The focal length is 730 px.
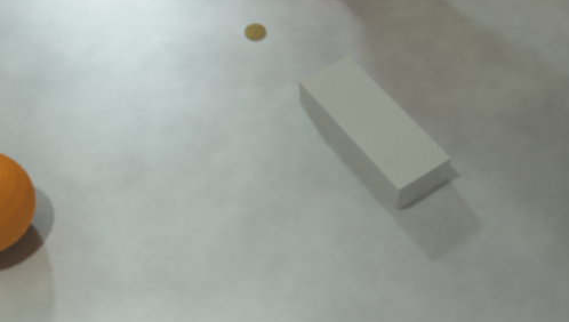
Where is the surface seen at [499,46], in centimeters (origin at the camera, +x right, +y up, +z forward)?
(21.2, 11.3, 70.4)

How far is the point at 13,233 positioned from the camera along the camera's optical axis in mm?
572

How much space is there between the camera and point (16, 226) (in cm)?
57.2

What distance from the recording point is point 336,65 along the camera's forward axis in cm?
66.1

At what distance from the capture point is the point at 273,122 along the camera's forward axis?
26.17 inches

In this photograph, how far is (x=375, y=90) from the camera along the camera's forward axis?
25.21 inches

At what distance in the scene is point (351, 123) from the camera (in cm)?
62.0

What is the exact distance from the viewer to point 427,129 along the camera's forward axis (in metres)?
0.65

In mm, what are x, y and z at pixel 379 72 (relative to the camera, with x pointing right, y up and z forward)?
(91, 85, 693)

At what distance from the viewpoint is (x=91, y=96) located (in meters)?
0.70

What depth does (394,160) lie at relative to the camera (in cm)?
59.4
